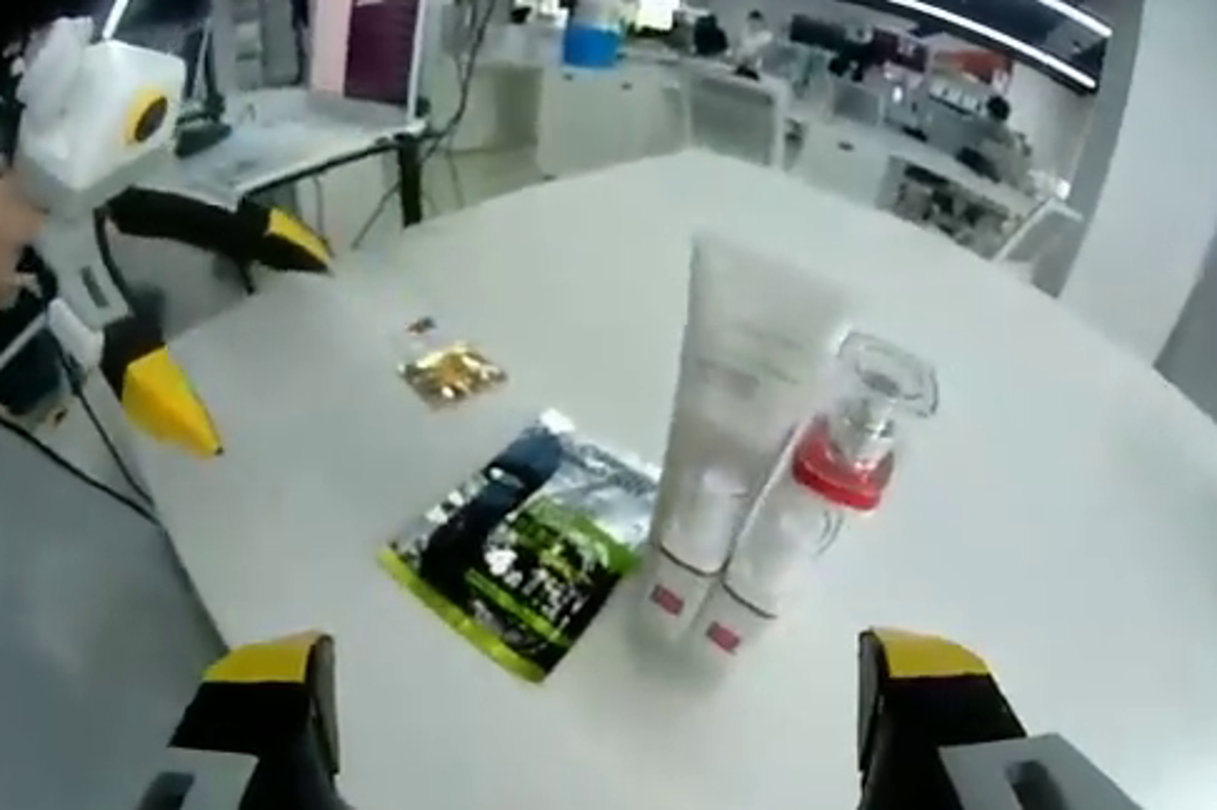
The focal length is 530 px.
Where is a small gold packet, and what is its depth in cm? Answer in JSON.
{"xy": [453, 376], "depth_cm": 40.0}
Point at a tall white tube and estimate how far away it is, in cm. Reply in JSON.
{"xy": [738, 406], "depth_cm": 19.2}
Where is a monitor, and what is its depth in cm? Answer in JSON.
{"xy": [378, 18], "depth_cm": 48.0}
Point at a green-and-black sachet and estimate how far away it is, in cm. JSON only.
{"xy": [531, 523], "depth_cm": 29.8}
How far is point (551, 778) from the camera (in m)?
0.19
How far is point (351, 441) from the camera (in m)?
0.34
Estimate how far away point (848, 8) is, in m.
3.39
